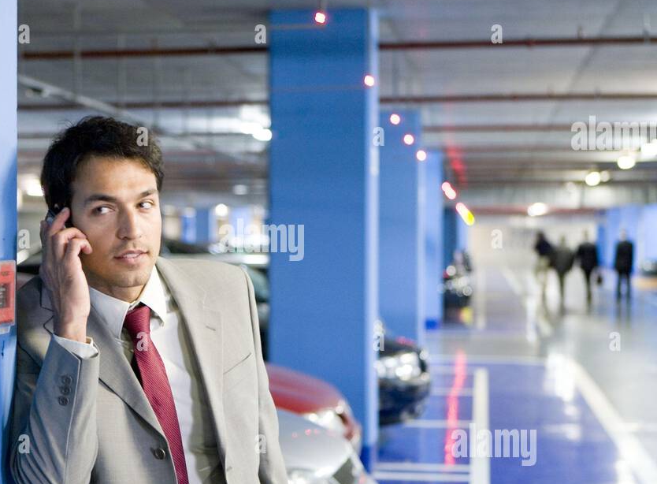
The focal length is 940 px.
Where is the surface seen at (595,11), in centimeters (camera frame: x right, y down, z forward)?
(245, -212, 899)

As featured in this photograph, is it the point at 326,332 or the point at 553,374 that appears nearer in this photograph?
the point at 326,332

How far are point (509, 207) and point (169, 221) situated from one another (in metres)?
19.2

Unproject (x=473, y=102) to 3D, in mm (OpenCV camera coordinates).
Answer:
(2222, -2131, 14799)

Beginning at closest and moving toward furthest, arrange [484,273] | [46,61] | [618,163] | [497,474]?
[497,474] → [46,61] → [618,163] → [484,273]

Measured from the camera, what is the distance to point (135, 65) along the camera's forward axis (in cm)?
1185

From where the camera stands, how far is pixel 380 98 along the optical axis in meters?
12.9

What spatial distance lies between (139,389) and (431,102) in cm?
1169

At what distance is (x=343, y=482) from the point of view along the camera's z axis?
4.18 metres

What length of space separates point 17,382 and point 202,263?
494 millimetres

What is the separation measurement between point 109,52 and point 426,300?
10485 mm

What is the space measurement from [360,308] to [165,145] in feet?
37.5

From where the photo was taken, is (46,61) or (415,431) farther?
(46,61)

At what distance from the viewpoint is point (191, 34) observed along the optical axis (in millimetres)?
9885

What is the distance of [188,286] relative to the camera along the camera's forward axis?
2.04 metres

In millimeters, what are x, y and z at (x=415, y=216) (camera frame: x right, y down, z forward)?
(1285, -376, 14166)

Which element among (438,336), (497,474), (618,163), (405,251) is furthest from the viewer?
(618,163)

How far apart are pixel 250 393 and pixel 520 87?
39.8 feet

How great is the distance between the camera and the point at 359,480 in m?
4.34

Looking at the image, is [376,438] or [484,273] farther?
[484,273]

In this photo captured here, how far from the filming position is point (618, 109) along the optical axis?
16039 mm

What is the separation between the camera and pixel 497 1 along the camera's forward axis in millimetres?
8466

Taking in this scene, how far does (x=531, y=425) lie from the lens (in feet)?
31.0
